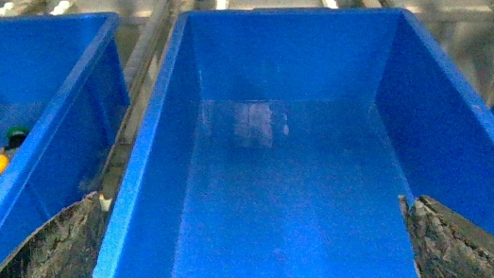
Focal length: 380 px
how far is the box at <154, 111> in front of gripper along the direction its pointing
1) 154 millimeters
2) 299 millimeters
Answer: 2) 299 millimeters
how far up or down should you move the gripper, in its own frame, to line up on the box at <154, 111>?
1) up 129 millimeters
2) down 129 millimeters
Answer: 2) down 129 millimeters
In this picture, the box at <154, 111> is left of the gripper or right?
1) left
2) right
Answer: 1) left
